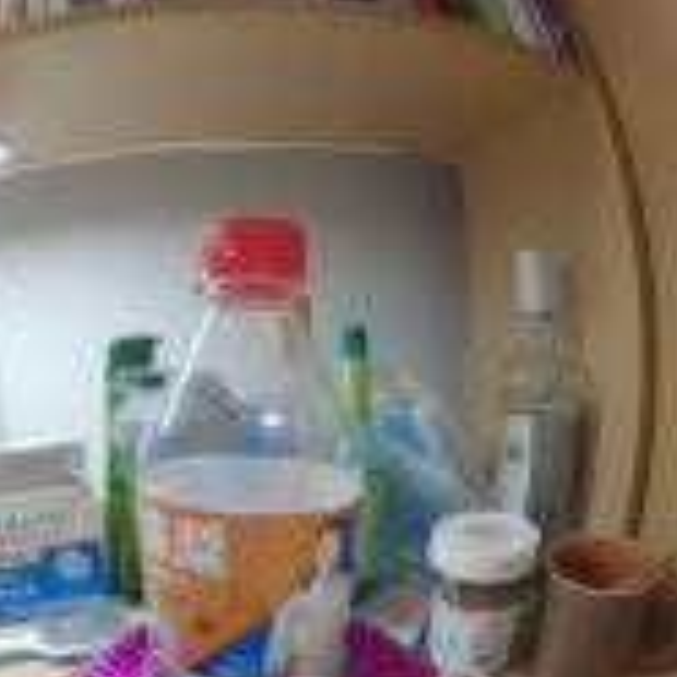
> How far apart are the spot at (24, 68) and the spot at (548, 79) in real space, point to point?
The distance is about 41.4 cm.
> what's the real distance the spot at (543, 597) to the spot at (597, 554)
Around 7.9 cm, point to point.
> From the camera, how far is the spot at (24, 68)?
Close to 24.6 cm.
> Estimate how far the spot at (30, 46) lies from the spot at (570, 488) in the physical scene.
I'd say 55.2 cm.
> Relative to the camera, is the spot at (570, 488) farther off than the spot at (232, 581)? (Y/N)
Y.
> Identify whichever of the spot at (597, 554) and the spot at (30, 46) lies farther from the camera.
The spot at (597, 554) lies farther out.
